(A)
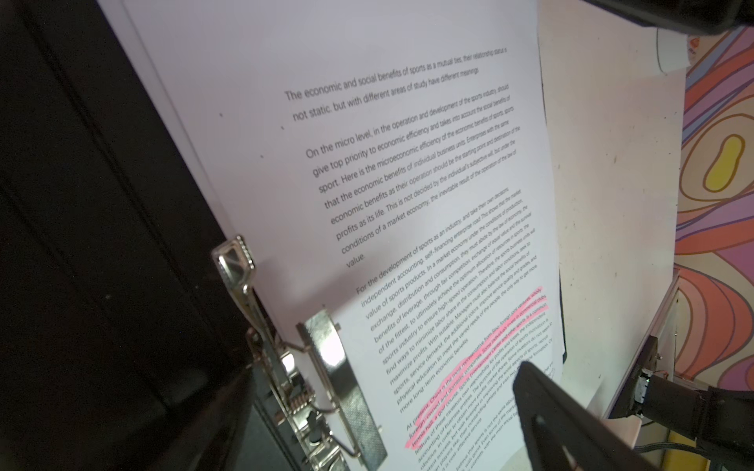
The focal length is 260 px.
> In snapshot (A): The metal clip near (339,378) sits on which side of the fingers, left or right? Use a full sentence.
The metal clip near (339,378) is positioned to the gripper's left.
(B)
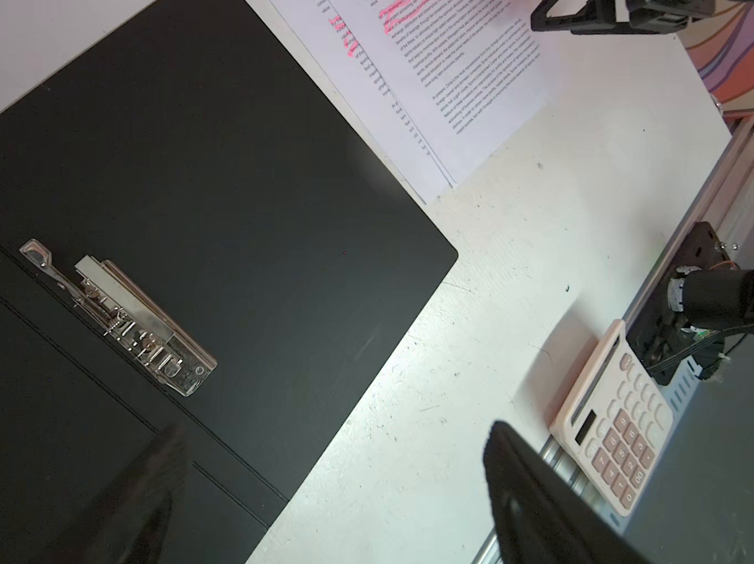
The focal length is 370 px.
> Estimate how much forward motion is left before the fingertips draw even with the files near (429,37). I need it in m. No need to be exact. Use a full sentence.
The remaining forward travel before the fingers are even with the files near (429,37) is 0.33 m.
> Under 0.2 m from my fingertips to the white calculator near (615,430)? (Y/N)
N
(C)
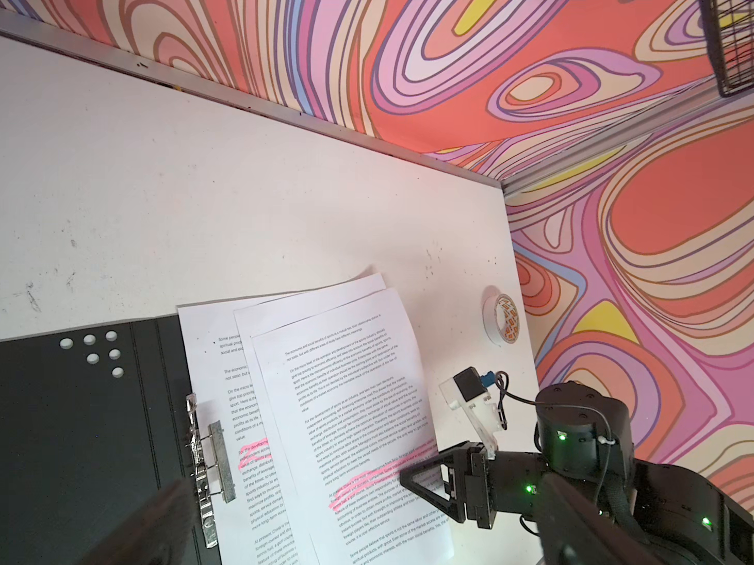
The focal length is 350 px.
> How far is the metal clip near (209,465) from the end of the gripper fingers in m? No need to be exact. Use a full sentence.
The distance from the fingertips to the metal clip near (209,465) is 0.29 m.
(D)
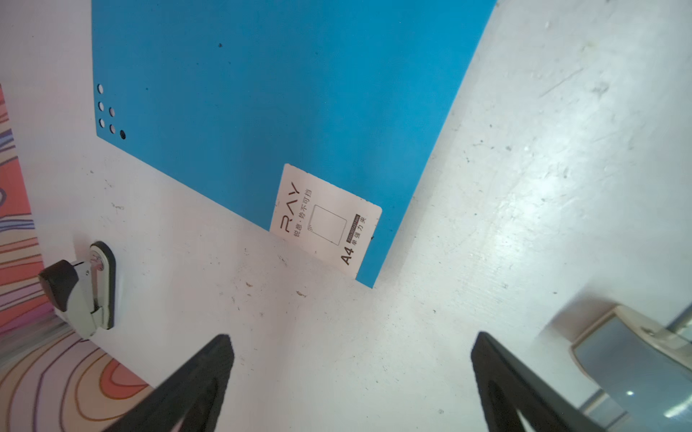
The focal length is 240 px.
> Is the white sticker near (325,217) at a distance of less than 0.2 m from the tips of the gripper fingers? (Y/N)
Y
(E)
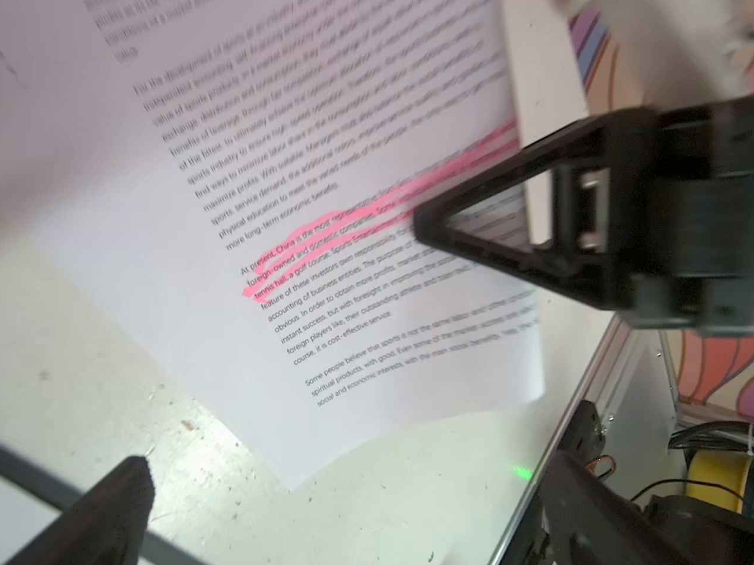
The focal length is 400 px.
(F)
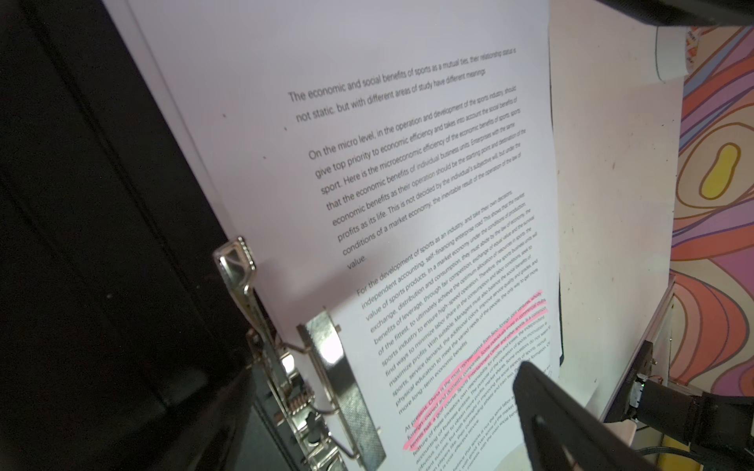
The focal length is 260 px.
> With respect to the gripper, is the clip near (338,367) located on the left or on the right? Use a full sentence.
With the gripper as reference, the clip near (338,367) sits to the left.
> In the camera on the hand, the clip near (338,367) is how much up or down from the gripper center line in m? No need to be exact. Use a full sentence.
According to the wrist camera, the clip near (338,367) sits relative to the claw's center line at 0.01 m up.
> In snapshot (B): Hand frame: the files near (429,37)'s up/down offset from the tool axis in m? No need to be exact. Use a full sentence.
The vertical component of the files near (429,37)'s offset from the gripper axis, in the wrist image, is 0.09 m up.
